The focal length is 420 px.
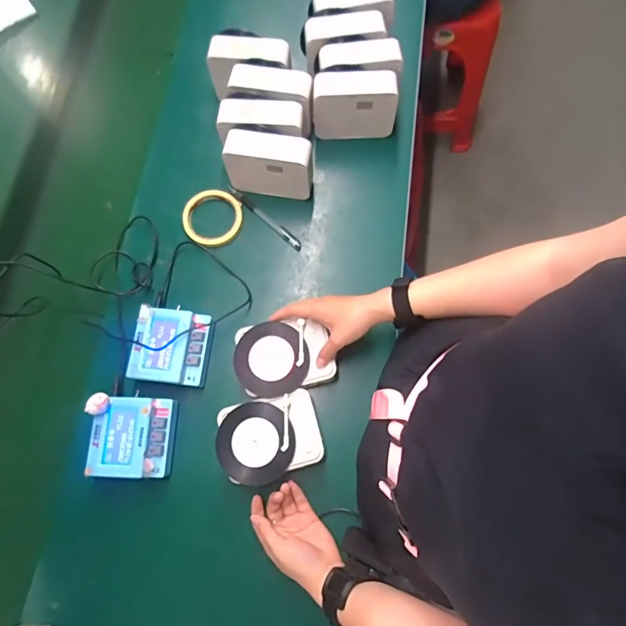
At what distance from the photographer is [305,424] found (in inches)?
21.81

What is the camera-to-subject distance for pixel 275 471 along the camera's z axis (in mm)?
529

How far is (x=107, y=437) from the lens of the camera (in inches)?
21.75

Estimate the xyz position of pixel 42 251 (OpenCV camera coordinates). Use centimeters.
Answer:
(-52.4, -11.9, 81.1)

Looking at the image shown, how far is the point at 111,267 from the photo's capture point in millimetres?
654

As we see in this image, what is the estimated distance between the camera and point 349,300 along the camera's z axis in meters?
0.549

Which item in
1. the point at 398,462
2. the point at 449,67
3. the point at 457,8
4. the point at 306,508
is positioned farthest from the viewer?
the point at 449,67

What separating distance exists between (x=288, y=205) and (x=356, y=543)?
1.608 ft

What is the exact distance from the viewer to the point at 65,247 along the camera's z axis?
31.65 inches

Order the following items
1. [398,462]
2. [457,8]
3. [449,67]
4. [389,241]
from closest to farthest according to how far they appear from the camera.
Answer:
[398,462]
[389,241]
[457,8]
[449,67]

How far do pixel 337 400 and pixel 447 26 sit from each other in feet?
3.420

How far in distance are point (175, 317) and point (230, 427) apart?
0.172 m

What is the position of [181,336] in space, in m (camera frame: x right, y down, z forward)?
(-0.181, 0.032, 0.579)

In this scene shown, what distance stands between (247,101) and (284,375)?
0.396 m

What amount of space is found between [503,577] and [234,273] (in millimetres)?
522

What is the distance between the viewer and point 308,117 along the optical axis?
2.066 feet

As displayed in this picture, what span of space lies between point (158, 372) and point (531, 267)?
0.468 m

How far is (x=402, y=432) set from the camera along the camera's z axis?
0.397 m

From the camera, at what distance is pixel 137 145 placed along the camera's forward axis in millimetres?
785

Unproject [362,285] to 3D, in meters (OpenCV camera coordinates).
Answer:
(0.077, -0.043, 0.656)

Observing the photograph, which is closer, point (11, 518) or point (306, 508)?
point (306, 508)

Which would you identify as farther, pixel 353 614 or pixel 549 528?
pixel 353 614

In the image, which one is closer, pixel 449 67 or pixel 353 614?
pixel 353 614
